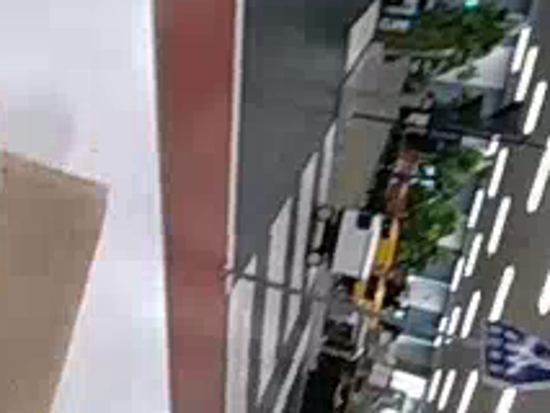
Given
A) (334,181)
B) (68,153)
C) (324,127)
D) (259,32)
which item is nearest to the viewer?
(68,153)

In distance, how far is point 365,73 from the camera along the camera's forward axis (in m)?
7.592

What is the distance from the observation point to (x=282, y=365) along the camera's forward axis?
6578mm

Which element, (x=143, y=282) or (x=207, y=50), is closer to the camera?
(x=143, y=282)

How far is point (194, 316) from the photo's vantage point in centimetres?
357.4

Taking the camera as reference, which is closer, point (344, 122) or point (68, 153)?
point (68, 153)

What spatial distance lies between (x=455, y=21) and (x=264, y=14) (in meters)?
6.104

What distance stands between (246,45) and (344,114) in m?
3.717

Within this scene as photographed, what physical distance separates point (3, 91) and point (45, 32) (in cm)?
5.2

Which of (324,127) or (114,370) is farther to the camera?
(324,127)

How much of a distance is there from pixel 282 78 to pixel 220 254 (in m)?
1.418

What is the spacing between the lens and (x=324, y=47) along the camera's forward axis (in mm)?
5273

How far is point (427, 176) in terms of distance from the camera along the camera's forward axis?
11694 mm

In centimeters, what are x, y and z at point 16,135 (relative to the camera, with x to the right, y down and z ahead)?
(-16.9, -4.6, 34.4)

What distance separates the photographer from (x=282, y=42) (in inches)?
157.08

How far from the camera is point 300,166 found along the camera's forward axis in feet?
17.829

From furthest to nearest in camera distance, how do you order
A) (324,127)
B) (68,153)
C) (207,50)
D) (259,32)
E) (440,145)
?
1. (440,145)
2. (324,127)
3. (259,32)
4. (207,50)
5. (68,153)

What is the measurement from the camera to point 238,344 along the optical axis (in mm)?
4695

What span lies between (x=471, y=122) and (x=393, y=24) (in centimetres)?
294.1

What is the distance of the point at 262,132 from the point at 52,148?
144.10 inches

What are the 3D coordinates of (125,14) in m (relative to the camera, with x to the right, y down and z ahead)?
(-0.119, -0.154, 0.426)

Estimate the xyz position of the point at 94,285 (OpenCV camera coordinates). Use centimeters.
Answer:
(-16.1, 7.1, 48.5)

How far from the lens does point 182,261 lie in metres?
3.171
